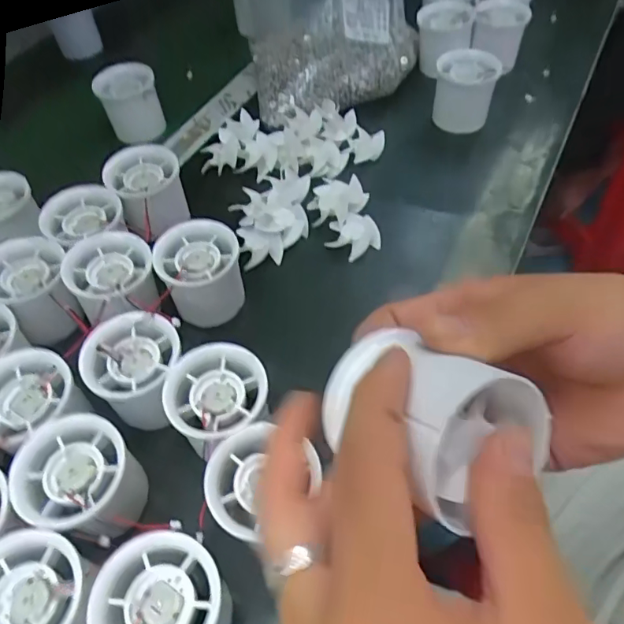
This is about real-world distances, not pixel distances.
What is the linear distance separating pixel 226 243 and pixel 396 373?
0.219 m

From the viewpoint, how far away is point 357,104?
50.6cm

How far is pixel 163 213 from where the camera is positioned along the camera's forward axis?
41.7 centimetres

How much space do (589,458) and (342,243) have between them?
240 mm

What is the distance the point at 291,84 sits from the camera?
48.3 cm

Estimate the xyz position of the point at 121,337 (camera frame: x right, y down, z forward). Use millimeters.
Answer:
(-114, 15, 313)

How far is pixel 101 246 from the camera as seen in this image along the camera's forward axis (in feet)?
1.156

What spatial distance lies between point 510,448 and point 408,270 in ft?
0.853

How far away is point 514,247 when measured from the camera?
1.322 feet

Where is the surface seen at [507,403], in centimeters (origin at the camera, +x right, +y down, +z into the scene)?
(6.2, 2.9, 16.6)

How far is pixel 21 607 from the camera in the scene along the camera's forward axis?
23.8cm

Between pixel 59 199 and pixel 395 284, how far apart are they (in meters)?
0.258

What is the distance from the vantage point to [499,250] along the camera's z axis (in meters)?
0.405

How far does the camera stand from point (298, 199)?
1.395ft

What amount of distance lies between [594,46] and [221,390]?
71.4 centimetres

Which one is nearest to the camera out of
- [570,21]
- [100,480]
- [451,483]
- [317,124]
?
[451,483]

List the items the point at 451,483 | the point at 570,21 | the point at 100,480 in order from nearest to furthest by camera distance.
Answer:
the point at 451,483 → the point at 100,480 → the point at 570,21

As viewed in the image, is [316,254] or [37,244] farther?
[316,254]

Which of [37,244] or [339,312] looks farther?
[339,312]

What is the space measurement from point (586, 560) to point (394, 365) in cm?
33.9

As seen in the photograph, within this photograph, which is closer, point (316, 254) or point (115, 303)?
point (115, 303)

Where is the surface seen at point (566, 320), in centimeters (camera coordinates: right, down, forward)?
(9.0, 0.3, 18.5)

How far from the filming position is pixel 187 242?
1.180 ft
